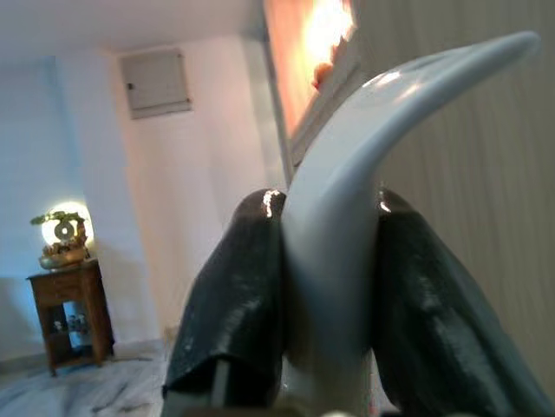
Query: The spot at pixel 324,367 closer than 4.6 cm to the lens? (yes/no)
Result: No.
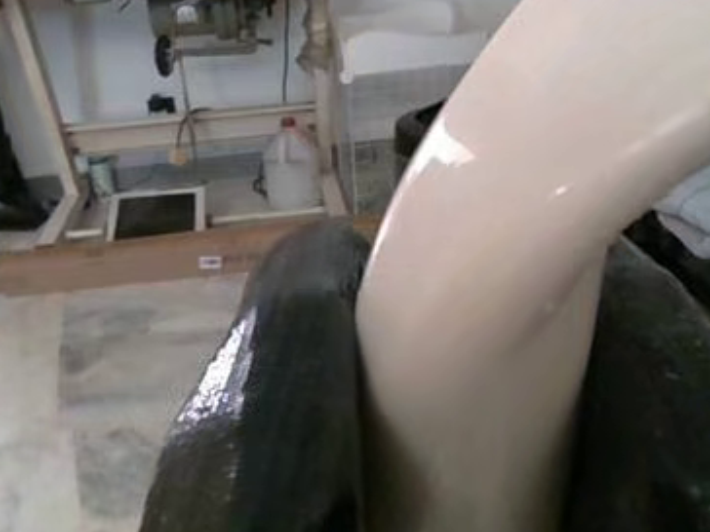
Query: The spot at pixel 473,373 closer than 4 cm to the lens? (yes/no)
Result: No.
